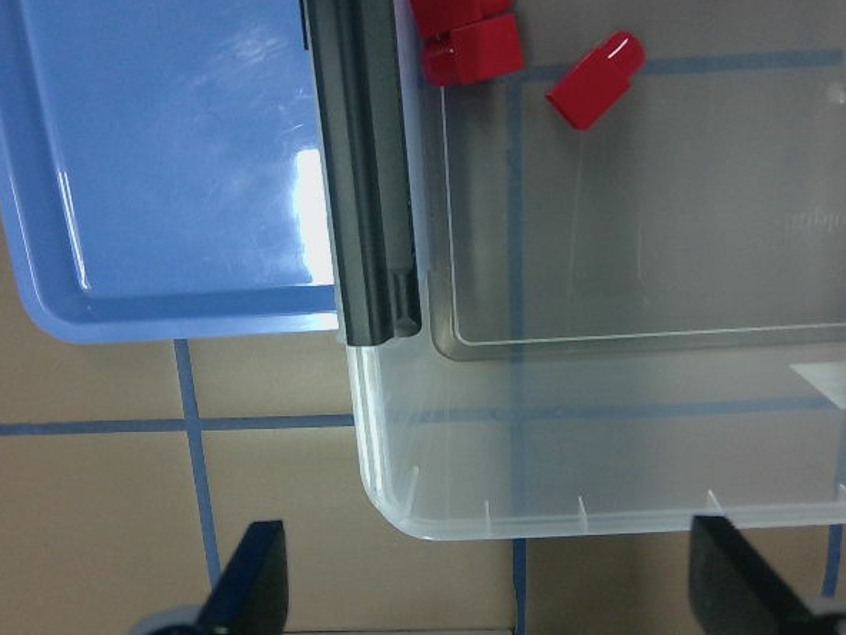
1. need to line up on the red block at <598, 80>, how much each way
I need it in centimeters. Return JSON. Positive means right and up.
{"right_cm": 8.1, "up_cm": 15.4}
